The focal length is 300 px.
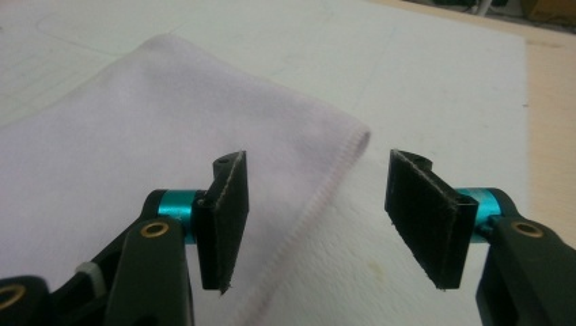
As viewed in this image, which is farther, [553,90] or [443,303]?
[553,90]

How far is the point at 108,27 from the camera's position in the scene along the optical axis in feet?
1.012

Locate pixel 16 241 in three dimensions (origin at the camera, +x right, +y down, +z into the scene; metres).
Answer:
(-0.146, 0.042, 0.159)

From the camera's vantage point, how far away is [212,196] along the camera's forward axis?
0.075m

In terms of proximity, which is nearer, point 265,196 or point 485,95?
point 265,196

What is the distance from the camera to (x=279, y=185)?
0.182 meters

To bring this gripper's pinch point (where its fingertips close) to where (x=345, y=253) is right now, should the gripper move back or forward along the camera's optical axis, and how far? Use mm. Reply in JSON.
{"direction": "forward", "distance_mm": 44}

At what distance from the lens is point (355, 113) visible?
0.741ft

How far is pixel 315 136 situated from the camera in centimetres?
20.0

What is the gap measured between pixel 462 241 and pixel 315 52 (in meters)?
0.245

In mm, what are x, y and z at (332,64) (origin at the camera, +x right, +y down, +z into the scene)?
(40, -89, 268)

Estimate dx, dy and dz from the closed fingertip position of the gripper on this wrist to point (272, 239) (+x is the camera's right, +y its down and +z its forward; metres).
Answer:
(-0.017, 0.035, 0.048)

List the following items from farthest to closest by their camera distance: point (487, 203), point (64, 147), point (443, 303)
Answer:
point (64, 147), point (443, 303), point (487, 203)

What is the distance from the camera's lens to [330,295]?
14.3cm

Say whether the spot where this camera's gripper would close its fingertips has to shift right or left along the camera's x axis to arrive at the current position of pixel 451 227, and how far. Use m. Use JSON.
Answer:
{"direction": "right", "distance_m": 0.029}

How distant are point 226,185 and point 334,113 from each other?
146mm

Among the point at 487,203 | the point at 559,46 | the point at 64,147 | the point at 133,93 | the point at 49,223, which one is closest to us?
the point at 487,203

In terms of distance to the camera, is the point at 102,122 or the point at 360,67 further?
the point at 360,67

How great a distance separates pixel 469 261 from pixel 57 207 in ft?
0.761

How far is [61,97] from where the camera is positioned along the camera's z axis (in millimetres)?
235

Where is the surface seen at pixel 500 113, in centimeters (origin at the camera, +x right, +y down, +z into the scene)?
(16.6, -3.8, 22.8)

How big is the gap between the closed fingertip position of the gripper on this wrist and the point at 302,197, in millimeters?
67

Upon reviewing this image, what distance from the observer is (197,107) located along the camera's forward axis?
0.227 m

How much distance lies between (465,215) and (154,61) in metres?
0.279

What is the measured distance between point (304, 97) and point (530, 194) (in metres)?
0.160

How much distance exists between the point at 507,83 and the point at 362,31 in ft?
0.464

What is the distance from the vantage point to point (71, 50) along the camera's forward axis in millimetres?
280
